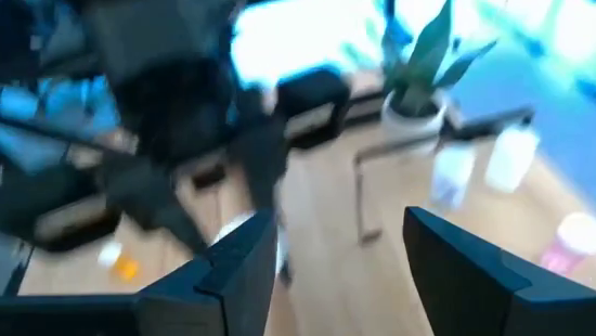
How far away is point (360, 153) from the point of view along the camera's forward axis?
610 mm

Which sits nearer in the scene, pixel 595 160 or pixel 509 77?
pixel 595 160

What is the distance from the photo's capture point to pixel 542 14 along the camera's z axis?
2361 millimetres

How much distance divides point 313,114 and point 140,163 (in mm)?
95

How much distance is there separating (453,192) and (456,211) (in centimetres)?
2.8

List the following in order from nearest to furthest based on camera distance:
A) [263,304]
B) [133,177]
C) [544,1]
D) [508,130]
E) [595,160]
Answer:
[263,304] < [133,177] < [508,130] < [595,160] < [544,1]

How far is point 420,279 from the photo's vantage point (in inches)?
3.63

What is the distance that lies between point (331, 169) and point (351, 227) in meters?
0.12

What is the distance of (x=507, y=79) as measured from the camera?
197.2 cm

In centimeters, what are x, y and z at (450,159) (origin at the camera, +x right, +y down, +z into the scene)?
(14.0, -0.7, 31.5)

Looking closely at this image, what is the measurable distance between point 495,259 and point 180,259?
0.53 meters

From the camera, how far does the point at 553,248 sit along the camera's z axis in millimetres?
273

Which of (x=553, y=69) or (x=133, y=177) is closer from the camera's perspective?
(x=133, y=177)

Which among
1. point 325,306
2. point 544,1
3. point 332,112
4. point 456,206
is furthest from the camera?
point 544,1

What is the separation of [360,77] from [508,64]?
180.1 cm

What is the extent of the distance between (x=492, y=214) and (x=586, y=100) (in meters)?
1.98

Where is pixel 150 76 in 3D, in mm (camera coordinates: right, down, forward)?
(-63, -39, 152)

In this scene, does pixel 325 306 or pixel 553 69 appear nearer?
pixel 325 306

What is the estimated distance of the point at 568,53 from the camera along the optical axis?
2.04 metres

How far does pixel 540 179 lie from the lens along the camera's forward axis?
1.183 feet

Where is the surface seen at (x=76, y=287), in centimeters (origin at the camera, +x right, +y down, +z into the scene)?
(-32.9, 17.8, 53.5)

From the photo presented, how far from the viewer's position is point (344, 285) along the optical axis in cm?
47.2

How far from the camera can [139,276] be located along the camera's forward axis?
53.1 cm
